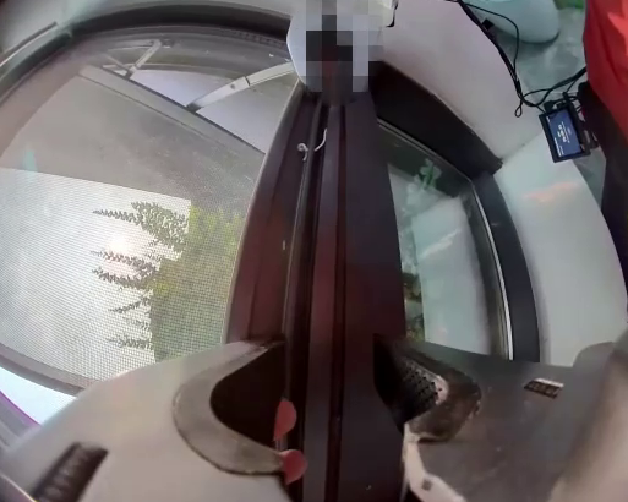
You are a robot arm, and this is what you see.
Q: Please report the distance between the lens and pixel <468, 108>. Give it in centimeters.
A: 33.2cm
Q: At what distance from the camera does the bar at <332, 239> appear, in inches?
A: 4.7in
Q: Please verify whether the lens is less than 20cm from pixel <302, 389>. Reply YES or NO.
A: YES
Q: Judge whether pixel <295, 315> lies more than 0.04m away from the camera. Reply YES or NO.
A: YES
